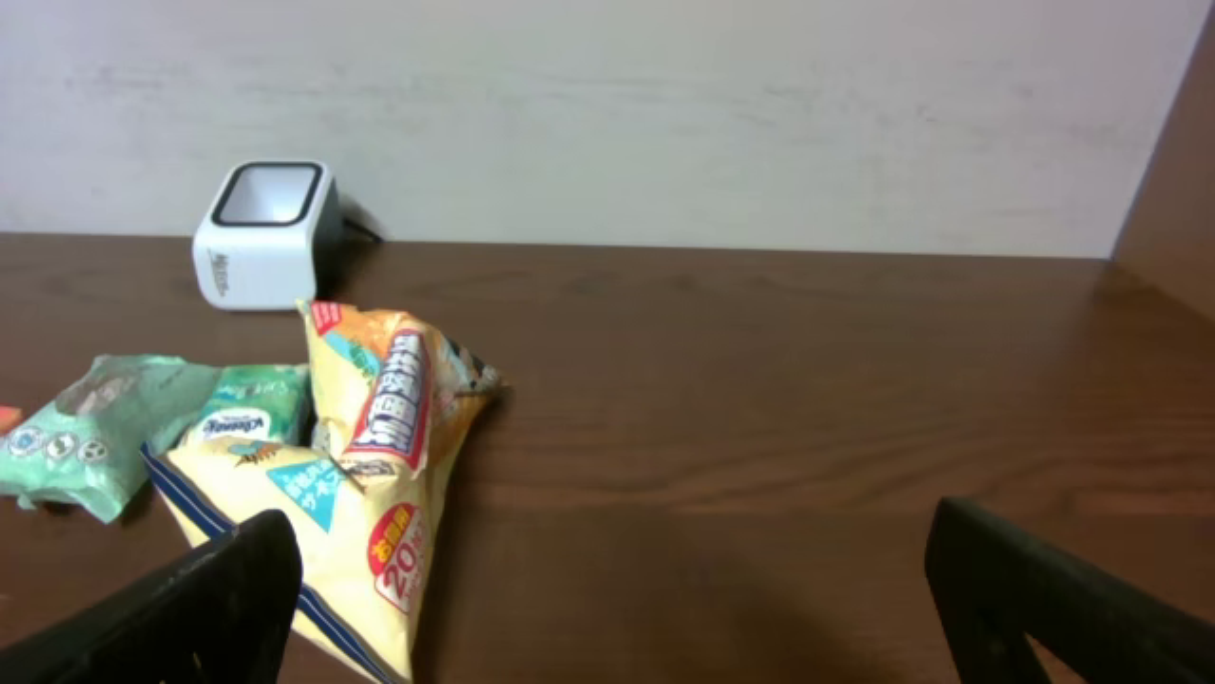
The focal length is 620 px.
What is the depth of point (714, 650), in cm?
25.1
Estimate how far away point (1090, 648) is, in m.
0.07
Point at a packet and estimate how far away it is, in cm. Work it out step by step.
Pixel: (69, 455)
Edge pixels: (41, 501), (157, 355)
Size in pixels = sqrt((157 - 41)^2 + (501 - 355)^2) = 186 px
True size ≈ 9.5 cm
Depth = focal length * true size / size in pixels = 620 * 9.5 / 186 = 31.7 cm
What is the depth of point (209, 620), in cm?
7.2
